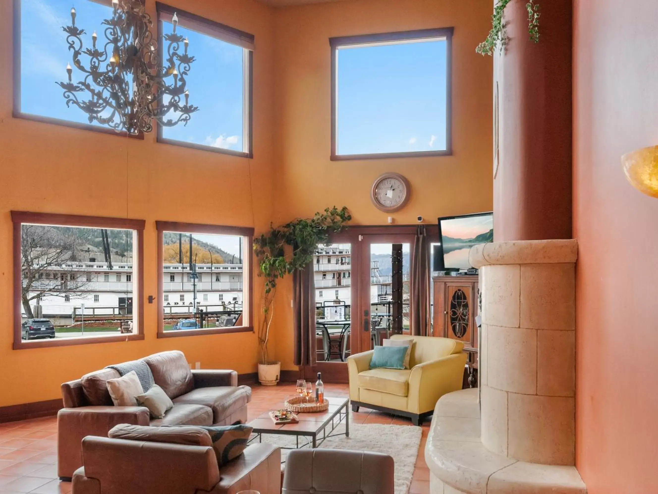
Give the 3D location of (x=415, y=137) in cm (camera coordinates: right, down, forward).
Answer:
(131, -164, 792)

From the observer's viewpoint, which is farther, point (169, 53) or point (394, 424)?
point (394, 424)

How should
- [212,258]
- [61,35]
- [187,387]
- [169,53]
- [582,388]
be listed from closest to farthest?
1. [582,388]
2. [169,53]
3. [187,387]
4. [61,35]
5. [212,258]

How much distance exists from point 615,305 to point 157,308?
6.17 m

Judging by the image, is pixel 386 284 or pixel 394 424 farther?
pixel 386 284

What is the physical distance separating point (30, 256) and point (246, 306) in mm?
2980

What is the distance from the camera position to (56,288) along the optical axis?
6.54 meters

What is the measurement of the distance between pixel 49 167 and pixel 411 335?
5.04 m

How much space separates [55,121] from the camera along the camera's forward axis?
6.40 m

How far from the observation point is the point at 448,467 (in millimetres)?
3038

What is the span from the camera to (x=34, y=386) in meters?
6.17

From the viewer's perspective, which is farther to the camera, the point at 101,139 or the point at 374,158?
the point at 374,158

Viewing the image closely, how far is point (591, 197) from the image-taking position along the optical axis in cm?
252

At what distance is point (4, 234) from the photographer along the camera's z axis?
19.9 ft

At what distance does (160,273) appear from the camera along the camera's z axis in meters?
7.23

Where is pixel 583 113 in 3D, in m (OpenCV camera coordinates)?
(1.31, -0.69, 2.68)

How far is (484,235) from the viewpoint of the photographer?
22.4ft

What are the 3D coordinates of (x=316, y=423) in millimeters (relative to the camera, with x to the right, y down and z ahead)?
(-108, 1505, 4517)

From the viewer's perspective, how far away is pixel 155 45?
146 inches

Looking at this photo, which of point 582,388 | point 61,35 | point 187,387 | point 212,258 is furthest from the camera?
point 212,258

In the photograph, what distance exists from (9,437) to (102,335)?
1.64m

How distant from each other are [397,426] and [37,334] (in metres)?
4.31

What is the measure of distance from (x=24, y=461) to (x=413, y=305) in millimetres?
4972
